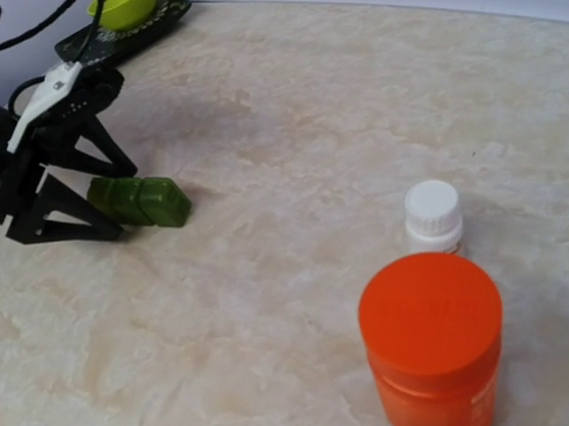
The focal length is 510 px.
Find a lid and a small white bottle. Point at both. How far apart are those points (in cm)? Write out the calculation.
Lid: at (431, 306), depth ≈ 17.3 cm
Small white bottle: at (434, 216), depth ≈ 26.2 cm
Difference in the image plane ≈ 4.8 cm
Depth difference = 26.2 - 17.3 = 8.9 cm
Straight-line distance = sqrt(difference in the image plane^2 + depth difference^2) = sqrt(4.8^2 + 8.9^2) = 10.1 cm
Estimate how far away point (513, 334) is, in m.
0.262
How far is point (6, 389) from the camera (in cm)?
35.5
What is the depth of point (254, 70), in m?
0.543
